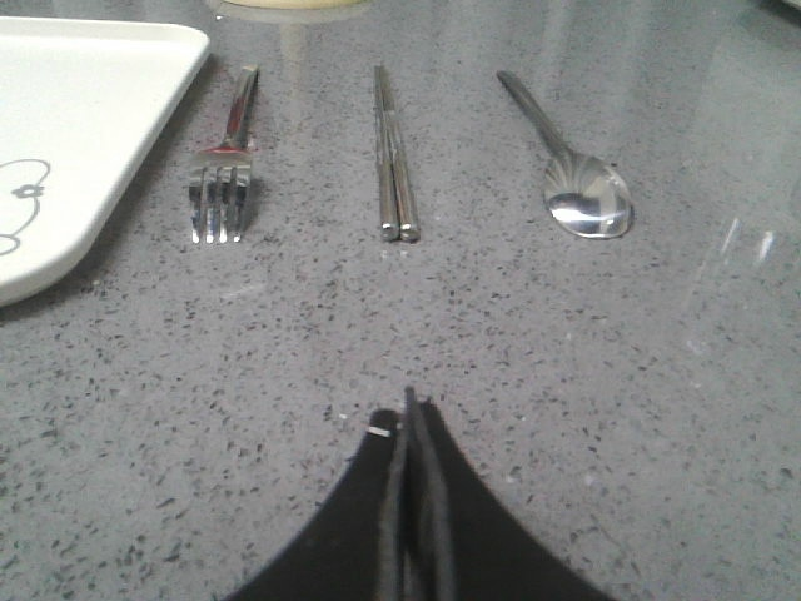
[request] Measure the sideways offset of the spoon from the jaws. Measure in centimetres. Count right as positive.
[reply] 7.6
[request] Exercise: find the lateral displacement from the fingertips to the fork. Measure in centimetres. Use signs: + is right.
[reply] -7.2
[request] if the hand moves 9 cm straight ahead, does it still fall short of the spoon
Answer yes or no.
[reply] Yes.
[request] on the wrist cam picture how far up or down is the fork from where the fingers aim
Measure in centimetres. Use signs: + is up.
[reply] 2.9
